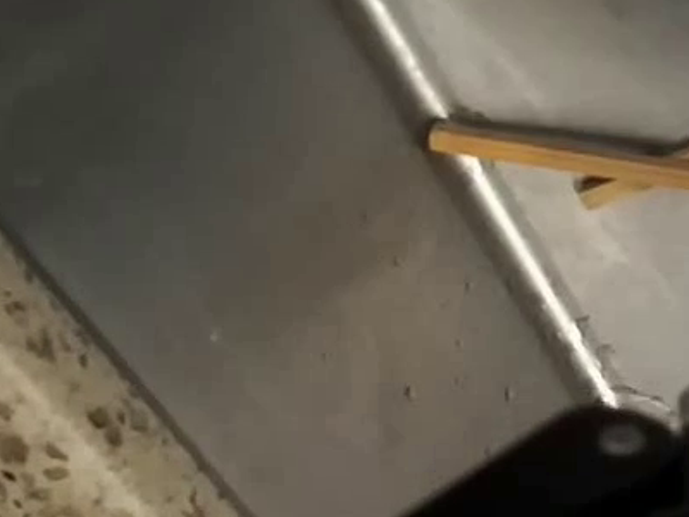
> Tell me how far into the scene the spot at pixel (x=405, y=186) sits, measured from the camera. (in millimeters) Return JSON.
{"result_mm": 337}
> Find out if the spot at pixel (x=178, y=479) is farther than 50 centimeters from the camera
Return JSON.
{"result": false}
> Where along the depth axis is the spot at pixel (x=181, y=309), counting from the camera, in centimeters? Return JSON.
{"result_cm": 25.3}
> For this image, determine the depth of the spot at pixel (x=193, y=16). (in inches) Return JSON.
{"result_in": 11.2}
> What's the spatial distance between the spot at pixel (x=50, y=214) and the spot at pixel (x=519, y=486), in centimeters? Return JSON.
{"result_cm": 13.8}
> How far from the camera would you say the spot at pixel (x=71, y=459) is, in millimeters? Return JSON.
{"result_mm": 222}
